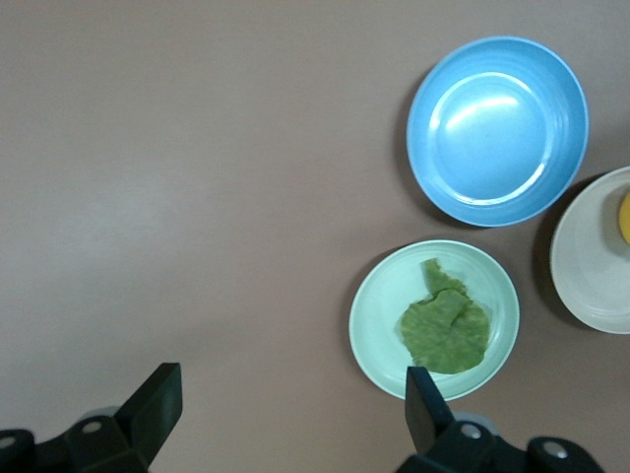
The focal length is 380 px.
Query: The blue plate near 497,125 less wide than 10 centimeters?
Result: no
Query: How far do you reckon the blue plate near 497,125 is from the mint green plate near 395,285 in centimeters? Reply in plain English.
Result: I get 21.4 centimeters.
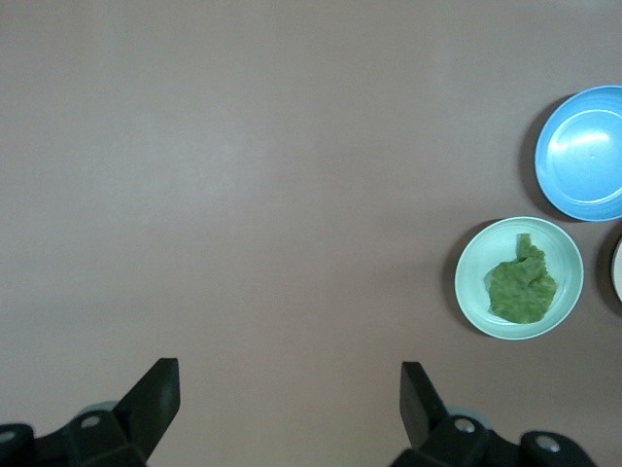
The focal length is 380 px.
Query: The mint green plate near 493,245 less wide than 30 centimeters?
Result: yes
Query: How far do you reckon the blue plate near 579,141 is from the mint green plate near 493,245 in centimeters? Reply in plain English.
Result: I get 20.3 centimeters.
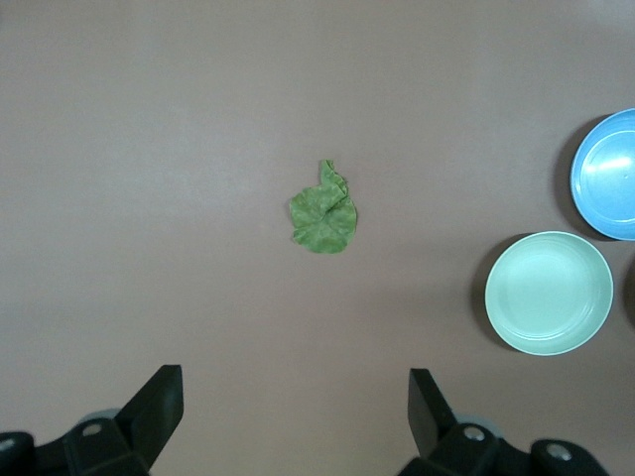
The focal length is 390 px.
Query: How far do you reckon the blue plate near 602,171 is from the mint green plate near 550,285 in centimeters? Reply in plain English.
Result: I get 19.4 centimeters.
